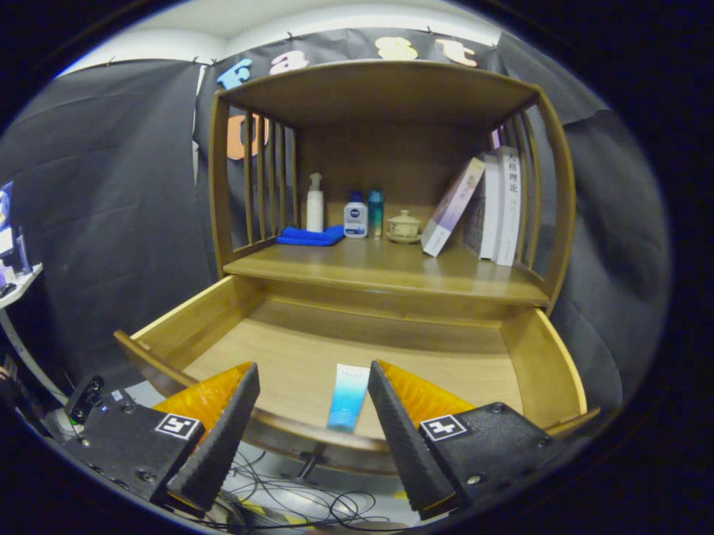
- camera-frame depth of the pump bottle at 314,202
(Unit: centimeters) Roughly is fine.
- 61 centimeters
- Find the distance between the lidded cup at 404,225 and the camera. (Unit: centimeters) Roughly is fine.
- 55 centimeters
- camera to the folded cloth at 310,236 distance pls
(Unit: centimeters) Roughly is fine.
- 53 centimeters
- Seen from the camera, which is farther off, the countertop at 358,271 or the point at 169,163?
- the point at 169,163
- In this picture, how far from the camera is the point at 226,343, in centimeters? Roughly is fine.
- 35 centimeters
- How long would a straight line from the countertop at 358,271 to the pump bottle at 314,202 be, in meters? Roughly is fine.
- 0.33 meters
